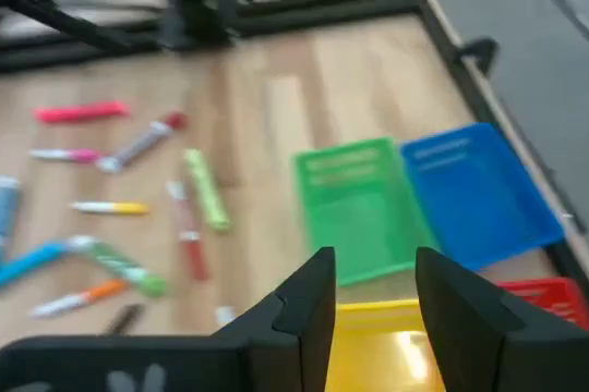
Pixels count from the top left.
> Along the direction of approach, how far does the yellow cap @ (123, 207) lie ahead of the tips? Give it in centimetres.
28.7 cm.
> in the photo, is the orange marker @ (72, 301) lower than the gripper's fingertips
Yes.
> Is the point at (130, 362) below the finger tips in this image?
Yes.
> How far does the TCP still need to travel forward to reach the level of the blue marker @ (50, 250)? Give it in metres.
0.240 m.
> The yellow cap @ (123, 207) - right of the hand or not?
No.
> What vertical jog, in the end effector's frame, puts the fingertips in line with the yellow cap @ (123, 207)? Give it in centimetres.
9.9 cm down.
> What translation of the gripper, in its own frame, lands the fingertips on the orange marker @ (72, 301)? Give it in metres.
0.286 m left / 0.169 m down / 0.203 m forward.
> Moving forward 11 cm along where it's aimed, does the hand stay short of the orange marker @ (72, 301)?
Yes.
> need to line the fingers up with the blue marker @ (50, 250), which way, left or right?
Left.
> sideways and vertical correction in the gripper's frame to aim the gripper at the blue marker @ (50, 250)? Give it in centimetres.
32.7 cm left / 13.2 cm down.
